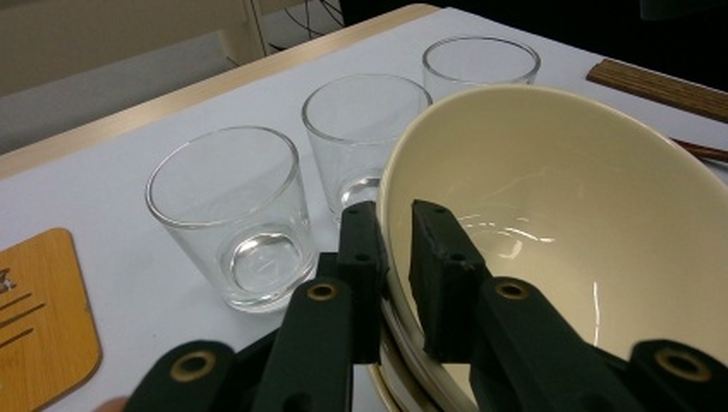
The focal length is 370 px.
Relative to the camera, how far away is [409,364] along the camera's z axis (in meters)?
0.08

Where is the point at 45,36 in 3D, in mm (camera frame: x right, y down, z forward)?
(-1043, -559, 1215)

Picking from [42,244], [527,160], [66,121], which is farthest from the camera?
[66,121]

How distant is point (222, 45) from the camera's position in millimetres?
2121

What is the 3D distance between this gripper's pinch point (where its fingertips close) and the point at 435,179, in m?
0.03

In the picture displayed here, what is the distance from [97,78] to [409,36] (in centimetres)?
227.2

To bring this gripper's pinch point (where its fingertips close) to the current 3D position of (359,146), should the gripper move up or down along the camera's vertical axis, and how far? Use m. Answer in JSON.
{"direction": "up", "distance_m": 0.038}

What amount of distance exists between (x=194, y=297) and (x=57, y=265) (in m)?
0.11

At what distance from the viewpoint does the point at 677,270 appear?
119mm

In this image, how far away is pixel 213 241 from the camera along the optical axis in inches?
6.43

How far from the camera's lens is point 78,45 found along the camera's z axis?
1.28 metres

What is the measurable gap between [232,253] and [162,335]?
8.7cm

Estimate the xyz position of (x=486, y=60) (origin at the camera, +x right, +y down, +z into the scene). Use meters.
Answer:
(0.091, -0.107, 0.271)

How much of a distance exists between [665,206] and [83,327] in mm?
291

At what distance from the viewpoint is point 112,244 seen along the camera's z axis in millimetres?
267

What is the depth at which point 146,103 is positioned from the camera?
17.78 inches

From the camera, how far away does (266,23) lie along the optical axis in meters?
2.20

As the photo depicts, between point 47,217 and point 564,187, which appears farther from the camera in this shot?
point 47,217

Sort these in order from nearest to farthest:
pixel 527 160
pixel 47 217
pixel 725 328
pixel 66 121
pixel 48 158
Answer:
pixel 725 328, pixel 527 160, pixel 47 217, pixel 48 158, pixel 66 121

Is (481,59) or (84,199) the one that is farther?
(84,199)

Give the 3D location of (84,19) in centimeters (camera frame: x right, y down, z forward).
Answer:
(-94.2, -63.4, 125.1)

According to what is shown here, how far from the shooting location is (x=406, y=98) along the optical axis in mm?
231

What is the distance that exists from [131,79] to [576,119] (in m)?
2.43

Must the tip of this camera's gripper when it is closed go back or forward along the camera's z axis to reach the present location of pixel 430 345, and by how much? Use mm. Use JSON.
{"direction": "back", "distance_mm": 39}

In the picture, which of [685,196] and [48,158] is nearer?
[685,196]

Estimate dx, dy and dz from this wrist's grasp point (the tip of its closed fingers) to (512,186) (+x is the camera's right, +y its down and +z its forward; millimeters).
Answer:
(53, -16, 42)

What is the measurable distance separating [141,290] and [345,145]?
0.541ft
